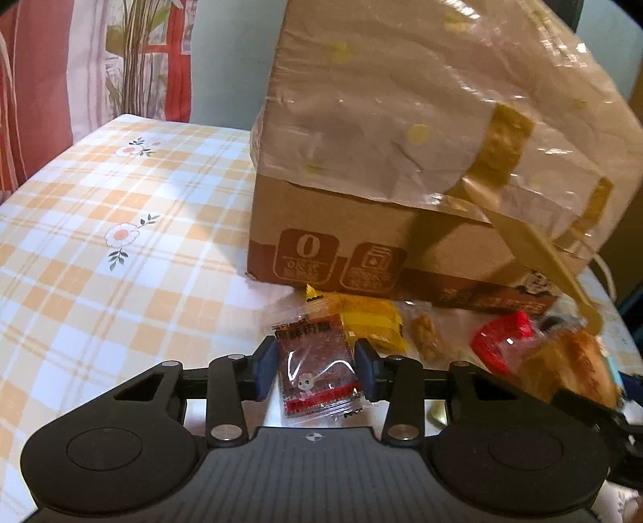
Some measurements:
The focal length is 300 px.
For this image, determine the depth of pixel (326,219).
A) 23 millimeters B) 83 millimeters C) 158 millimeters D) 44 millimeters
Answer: C) 158 millimeters
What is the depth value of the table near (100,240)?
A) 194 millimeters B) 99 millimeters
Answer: A) 194 millimeters
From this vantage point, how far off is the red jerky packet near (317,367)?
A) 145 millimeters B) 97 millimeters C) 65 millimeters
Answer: A) 145 millimeters
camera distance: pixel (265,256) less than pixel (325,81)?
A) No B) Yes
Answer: A) No
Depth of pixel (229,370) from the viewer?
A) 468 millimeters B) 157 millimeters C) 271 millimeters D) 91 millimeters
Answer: D) 91 millimeters
